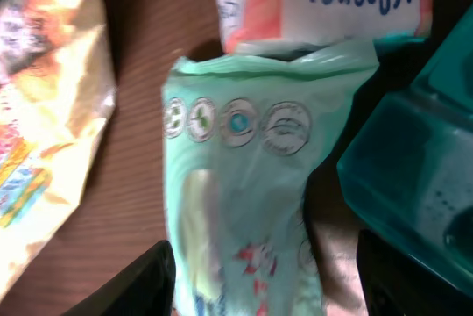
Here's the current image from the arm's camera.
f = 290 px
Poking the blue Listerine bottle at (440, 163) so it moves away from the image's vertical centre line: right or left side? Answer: left
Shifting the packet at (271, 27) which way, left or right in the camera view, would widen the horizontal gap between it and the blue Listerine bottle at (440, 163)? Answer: left
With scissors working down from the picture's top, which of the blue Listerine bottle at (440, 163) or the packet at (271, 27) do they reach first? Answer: the packet
